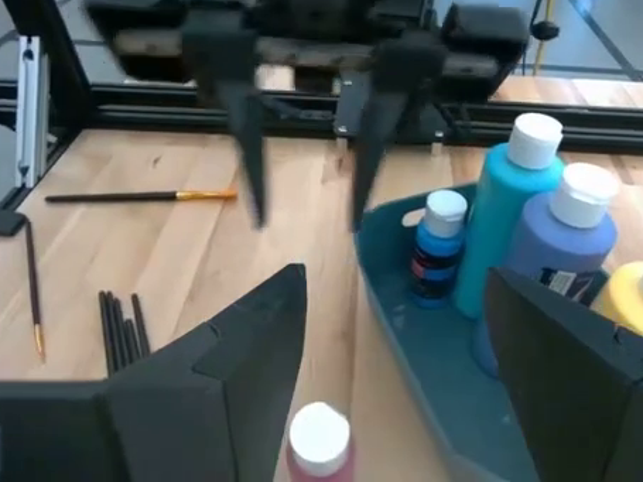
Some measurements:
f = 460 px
left or right for the small blue bottle at (x=440, y=228)
Answer in JSON.
=> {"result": "right"}
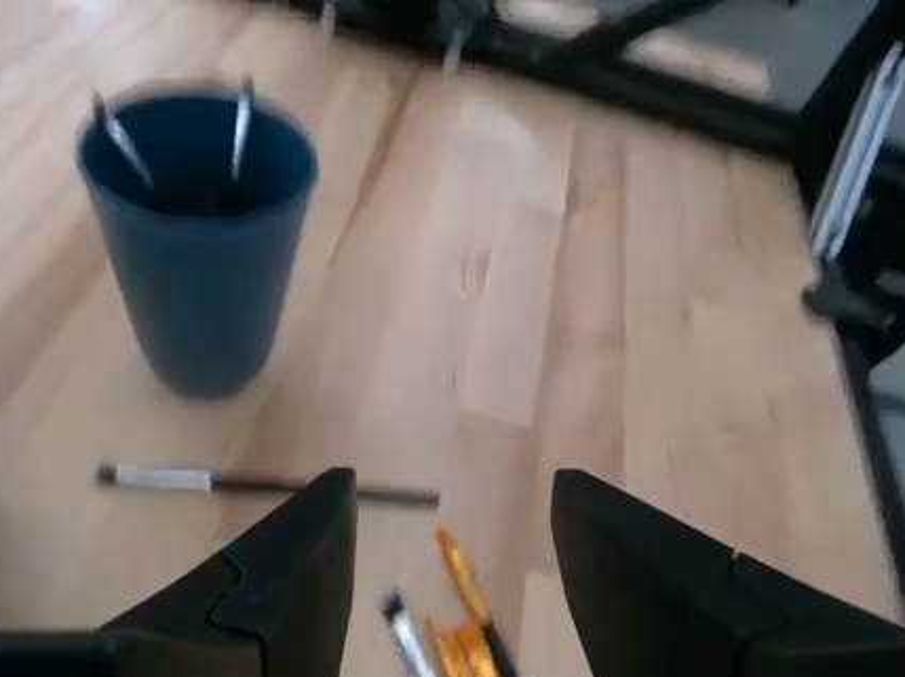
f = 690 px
left or right for the dark blue cup at (x=201, y=235)
Answer in JSON.
=> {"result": "left"}
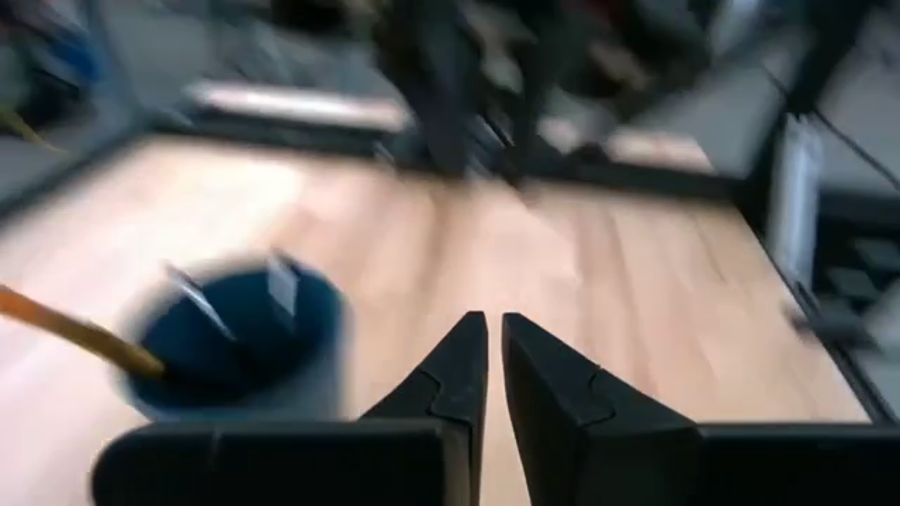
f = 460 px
left or right for the blue-grey cup at (x=296, y=388)
Answer in JSON.
=> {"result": "left"}
